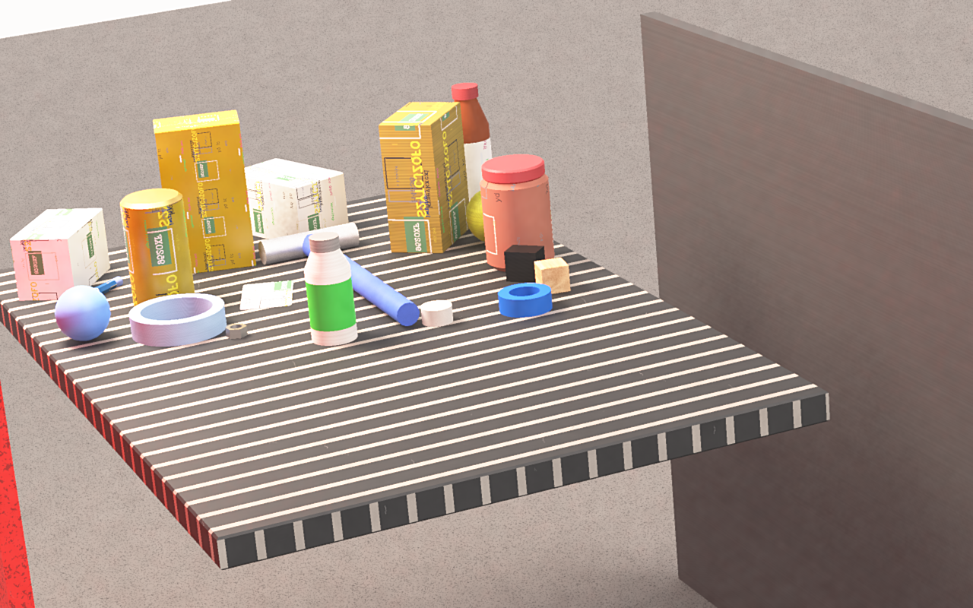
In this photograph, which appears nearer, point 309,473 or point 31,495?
point 309,473

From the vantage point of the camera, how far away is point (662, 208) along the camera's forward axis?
3.27 meters

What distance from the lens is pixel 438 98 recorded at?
6.15 meters

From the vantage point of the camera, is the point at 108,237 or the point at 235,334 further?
the point at 108,237

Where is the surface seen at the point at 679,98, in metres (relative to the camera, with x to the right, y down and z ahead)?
(0.234, -0.250, 3.159)

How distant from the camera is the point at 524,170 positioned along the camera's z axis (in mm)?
2747

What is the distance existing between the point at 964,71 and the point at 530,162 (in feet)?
11.09

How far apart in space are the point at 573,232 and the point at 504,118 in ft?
3.12

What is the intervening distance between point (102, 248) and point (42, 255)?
10.3cm

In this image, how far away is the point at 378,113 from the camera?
6.05 m

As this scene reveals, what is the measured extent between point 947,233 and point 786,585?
662 mm

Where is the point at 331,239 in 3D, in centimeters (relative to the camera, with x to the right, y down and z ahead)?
(-15.4, -6.4, 258.0)

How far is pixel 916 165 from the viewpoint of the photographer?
2.68 meters

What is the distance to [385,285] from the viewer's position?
2694 millimetres

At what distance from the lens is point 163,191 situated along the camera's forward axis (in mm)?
2751

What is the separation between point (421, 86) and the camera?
6280 millimetres

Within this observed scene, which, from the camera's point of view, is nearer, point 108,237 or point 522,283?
point 522,283

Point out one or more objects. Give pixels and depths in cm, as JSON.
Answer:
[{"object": "block", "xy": [553, 274], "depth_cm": 269.4}]
